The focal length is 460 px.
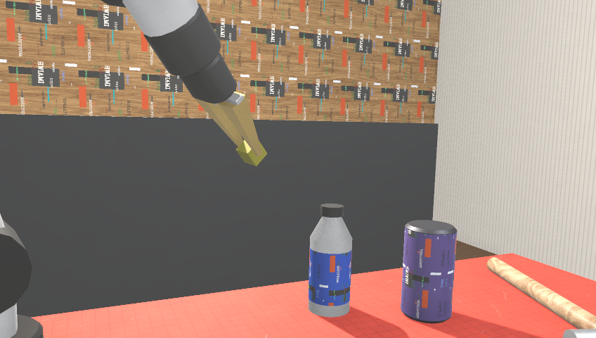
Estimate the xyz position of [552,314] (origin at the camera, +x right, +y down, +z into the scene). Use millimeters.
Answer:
(347, 198, 630)

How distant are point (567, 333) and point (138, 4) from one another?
58.1 cm

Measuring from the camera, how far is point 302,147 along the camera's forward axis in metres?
0.98

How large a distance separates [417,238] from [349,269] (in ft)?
0.32

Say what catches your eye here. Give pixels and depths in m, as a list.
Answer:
- can [428,270]: 0.581 m
- bottle [329,264]: 0.595 m
- cube [249,154]: 0.609 m

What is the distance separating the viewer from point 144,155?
85.4 centimetres

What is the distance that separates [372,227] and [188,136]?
1.565 ft

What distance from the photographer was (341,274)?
23.61 inches

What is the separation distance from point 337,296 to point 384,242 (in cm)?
52.3

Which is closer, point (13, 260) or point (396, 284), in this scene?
point (13, 260)

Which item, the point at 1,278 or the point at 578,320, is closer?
the point at 1,278

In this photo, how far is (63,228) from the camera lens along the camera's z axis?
0.81 meters

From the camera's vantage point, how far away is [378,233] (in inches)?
42.89

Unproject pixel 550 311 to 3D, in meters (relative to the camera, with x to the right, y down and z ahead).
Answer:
(0.350, 0.197, 0.639)

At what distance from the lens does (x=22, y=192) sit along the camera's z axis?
30.73 inches

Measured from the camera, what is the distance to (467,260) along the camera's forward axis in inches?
33.88

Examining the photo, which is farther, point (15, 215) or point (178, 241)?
point (178, 241)

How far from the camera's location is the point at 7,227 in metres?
0.46
